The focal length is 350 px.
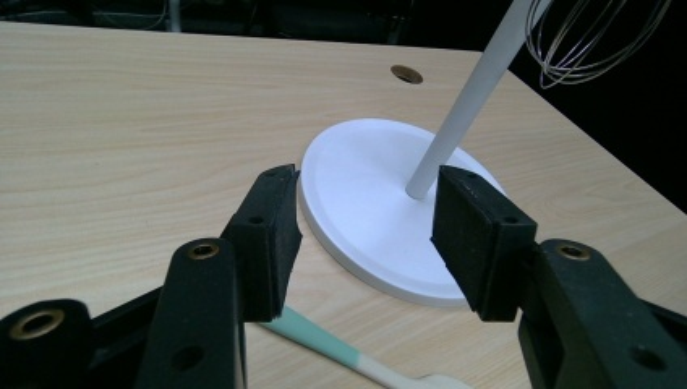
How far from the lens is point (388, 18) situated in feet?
4.020

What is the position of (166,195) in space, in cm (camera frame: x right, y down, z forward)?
(-13.1, 0.0, 25.9)

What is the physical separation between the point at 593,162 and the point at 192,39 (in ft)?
1.795

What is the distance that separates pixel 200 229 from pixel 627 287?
24.0 centimetres

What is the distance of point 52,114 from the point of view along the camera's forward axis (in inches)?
11.07

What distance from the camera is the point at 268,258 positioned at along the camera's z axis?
80 mm

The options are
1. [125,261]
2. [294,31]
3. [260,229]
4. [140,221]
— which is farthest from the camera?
[294,31]

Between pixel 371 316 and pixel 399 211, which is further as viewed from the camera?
pixel 399 211

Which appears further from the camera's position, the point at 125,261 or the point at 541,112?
the point at 541,112

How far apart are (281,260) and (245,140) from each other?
0.839 feet

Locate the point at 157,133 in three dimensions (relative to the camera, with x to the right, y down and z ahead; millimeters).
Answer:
(-158, -52, 297)

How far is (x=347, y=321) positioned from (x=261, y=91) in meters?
0.261

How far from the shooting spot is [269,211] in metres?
0.084

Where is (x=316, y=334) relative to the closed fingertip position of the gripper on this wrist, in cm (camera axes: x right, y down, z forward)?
(-2.6, 7.8, 10.0)

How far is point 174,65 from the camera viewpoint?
369 mm

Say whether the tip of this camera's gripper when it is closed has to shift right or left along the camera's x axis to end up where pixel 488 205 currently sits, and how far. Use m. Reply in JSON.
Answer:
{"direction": "right", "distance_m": 0.026}

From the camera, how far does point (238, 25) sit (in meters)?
1.827

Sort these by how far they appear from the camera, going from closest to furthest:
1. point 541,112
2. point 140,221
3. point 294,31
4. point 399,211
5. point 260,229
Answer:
point 260,229
point 140,221
point 399,211
point 541,112
point 294,31

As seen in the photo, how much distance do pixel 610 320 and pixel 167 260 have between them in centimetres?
23.2

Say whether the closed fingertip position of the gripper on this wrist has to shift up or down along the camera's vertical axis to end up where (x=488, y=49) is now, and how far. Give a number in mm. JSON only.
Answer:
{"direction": "up", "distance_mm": 103}

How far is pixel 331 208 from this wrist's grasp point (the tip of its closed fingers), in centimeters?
16.7

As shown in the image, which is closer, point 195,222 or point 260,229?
point 260,229

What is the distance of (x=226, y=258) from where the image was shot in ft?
0.233

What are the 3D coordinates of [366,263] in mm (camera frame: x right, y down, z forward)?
(17, 49, 253)

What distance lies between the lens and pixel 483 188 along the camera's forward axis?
94 mm

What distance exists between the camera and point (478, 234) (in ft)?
0.277

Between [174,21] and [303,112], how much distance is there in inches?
56.84
